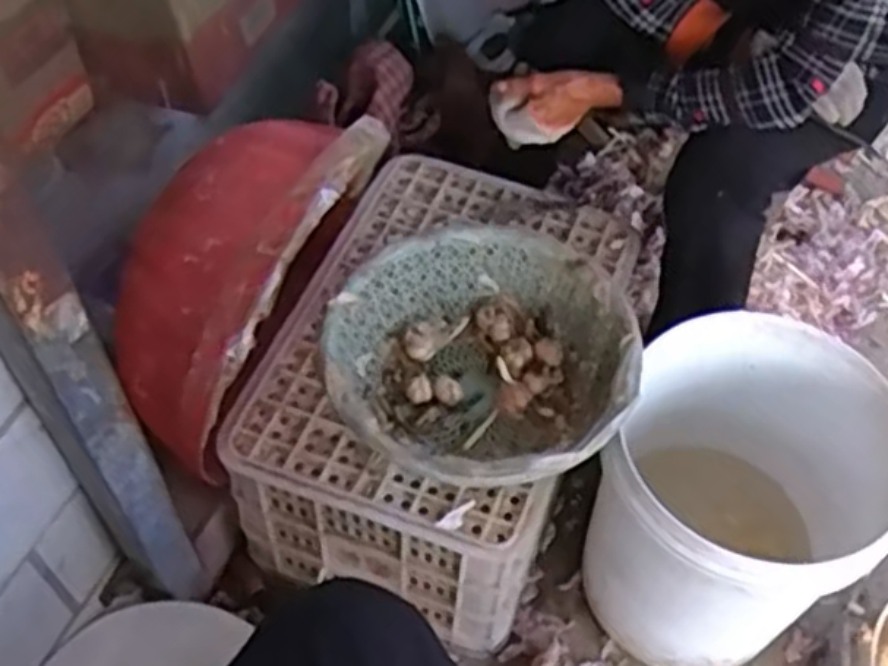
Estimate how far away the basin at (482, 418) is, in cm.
110.2
